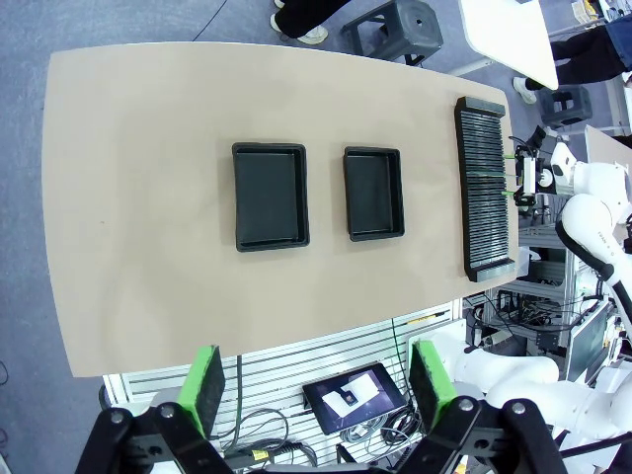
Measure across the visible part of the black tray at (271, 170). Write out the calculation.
Real size: about 12.8 cm
Edges: (236, 197), (305, 195)
Size in the image = sqrt((305 - 236)^2 + (197 - 195)^2) = 69 px
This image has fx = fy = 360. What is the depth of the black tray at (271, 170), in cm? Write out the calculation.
Distance = focal length * real size / size in the image = 360 * 12.8 / 69 = 66.8 cm
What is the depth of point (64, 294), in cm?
50.2
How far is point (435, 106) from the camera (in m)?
0.815
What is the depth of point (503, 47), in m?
0.950
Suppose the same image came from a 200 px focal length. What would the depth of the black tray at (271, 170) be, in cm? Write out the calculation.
Distance = focal length * real size / size in the image = 200 * 12.8 / 69 = 37.1 cm
